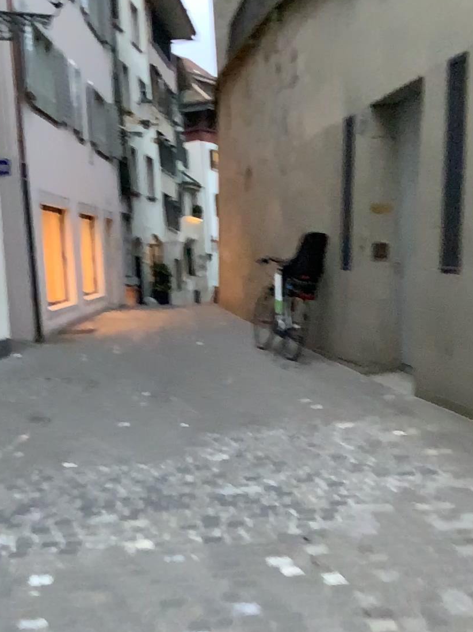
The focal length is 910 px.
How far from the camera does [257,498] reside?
468cm

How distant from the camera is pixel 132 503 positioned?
188 inches

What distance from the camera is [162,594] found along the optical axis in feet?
11.3

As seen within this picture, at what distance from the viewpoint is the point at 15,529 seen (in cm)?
444

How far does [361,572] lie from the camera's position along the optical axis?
3.52 metres

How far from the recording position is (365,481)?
4837 mm
